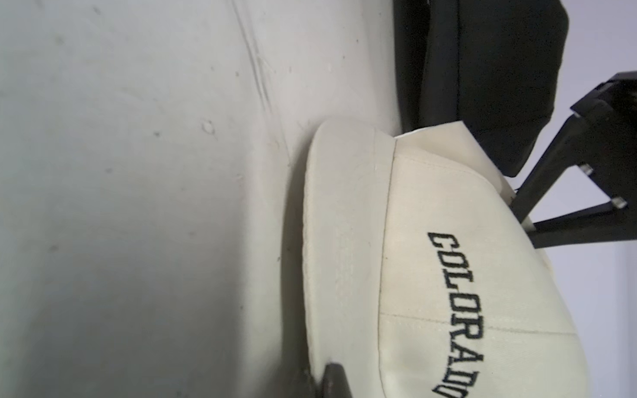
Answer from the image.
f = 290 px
<question>Which lies at a shorter distance from the camera: the point at 119,375 or the point at 409,265?</question>
<answer>the point at 119,375</answer>
<question>What's the distance from my viewpoint to the point at 238,351?</question>
<answer>~9.2 cm</answer>
<question>Please determine how far apart the point at 590,235 and the point at 238,351 are.</question>
<answer>~19.4 cm</answer>
